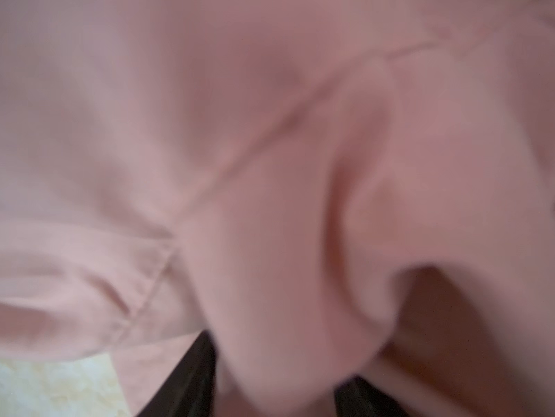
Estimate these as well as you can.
Is the point at [48, 372] nearer to the camera than the point at [511, 107], or the other way round?
The point at [511, 107].
I want to know how far the point at [48, 372] is from the point at [205, 388]. Use centimetres.
21.9 cm.
In this image, is the point at [205, 388] over 4.3 cm away from the camera? (Y/N)
Y.
